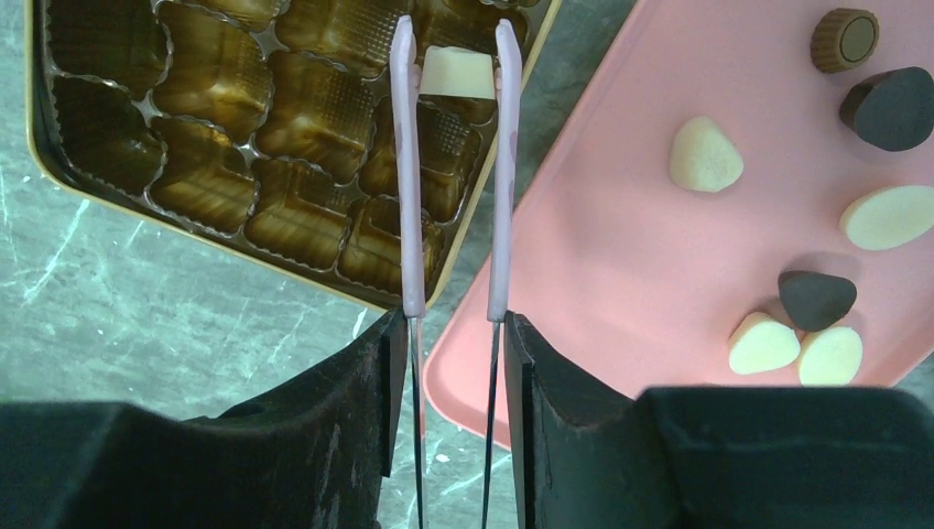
For the pink tray at pixel <650, 261> to be centred across the width of the image, it must move to the left.
Horizontal move in the image needed to bring the pink tray at pixel <650, 261> to the gold tray at pixel <208, 109>: left.
Toward the gold tray at pixel <208, 109>, the pink tray at pixel <650, 261> must move in the image in this vertical direction: up.
